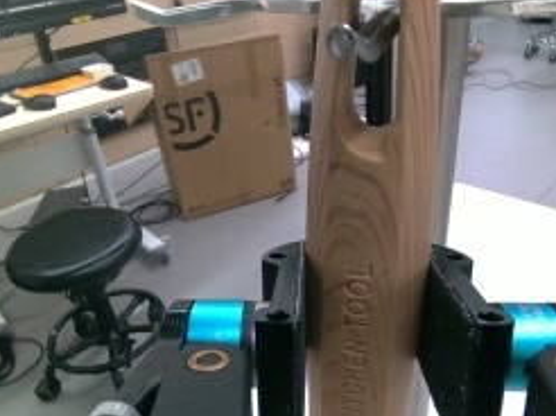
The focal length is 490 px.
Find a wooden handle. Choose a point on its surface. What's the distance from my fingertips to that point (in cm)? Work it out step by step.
Where the fingertips would meet: at (356, 292), depth ≈ 11.4 cm
Wooden handle: at (371, 163), depth ≈ 8.6 cm
Forward = object depth − fingertip depth = 8.6 − 11.4 = -2.8 cm
Right of the fingertips ≈ 0.0 cm
Down from the fingertips ≈ -2.4 cm
Distance = √(forward² + right² + down²) = √((-2.8)² + 0.0² + (-2.4)²) = 3.7 cm
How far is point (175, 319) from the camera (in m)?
0.087
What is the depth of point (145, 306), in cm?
150.5
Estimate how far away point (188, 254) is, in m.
1.879
